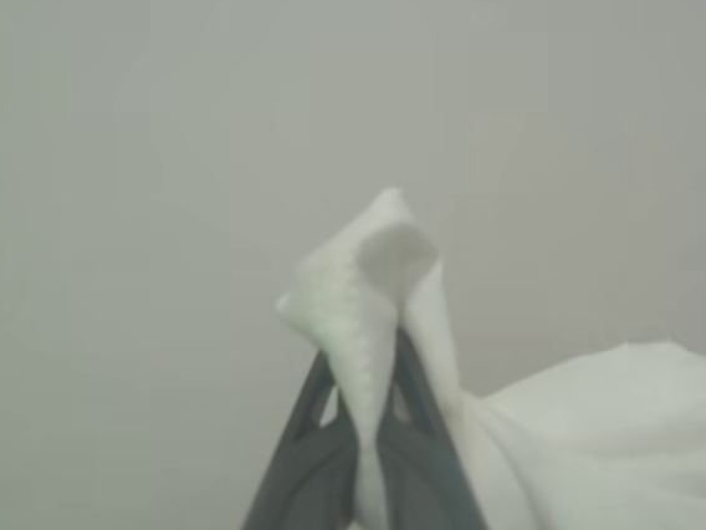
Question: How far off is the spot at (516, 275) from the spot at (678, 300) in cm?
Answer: Roughly 11.6 centimeters in a straight line.

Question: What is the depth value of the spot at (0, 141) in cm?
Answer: It's about 39.0 centimeters away.

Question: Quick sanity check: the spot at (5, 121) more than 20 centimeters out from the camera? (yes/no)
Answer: Yes

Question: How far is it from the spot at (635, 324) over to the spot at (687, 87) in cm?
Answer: Estimated: 17.5 centimeters.

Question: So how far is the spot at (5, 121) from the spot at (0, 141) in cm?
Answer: Somewhere around 1.3 centimeters.

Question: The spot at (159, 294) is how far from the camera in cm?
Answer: 40.0 centimeters, roughly.

